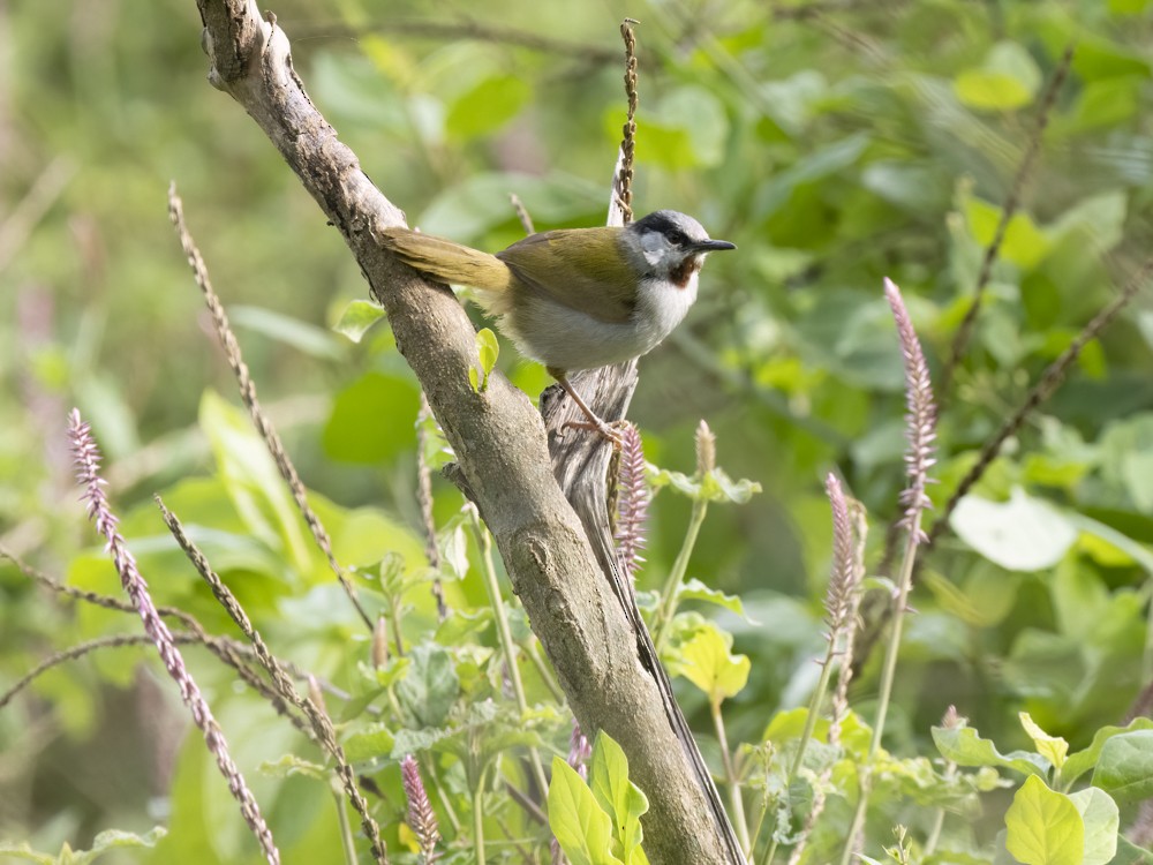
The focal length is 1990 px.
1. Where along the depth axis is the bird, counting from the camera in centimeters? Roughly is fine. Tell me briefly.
73 cm from the camera.
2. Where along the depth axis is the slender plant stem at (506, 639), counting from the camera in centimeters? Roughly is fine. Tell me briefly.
55 cm from the camera.
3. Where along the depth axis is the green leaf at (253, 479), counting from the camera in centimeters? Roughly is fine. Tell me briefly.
77 cm from the camera.
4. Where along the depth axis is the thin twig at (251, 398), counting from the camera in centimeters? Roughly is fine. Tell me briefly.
57 cm from the camera.
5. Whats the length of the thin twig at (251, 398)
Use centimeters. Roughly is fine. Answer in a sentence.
My estimate is 14 cm.
